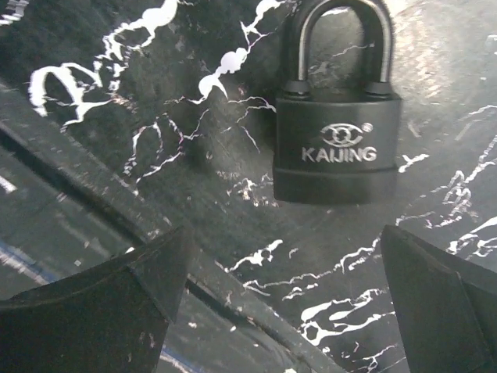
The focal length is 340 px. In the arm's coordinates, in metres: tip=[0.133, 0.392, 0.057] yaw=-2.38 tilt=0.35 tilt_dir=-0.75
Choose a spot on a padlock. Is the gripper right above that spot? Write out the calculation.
Padlock: at (335, 169)
Spot straight below the gripper: (277, 184)
Error right in the image ≈ 0.026 m
Error up in the image ≈ 0.025 m
Image right, in the arm's axes = (cos(yaw), sin(yaw)) = (cos(-2.38), sin(-2.38)) = (-0.724, -0.690)
Image up, in the arm's axes = (-sin(yaw), cos(yaw)) = (0.690, -0.724)
Move = error right × image right + error up × image up = 0.026 × (-0.724, -0.690) + 0.025 × (0.690, -0.724) = (-0.002, -0.036) m
Target = tip + move = (0.133, 0.392) + (-0.002, -0.036) = (0.131, 0.356) m
Length of the move = √((-0.002)² + (-0.036)²) = 0.036 m
Lined up (within 0.02 m)? 0.036 ≥ 0.02, so no
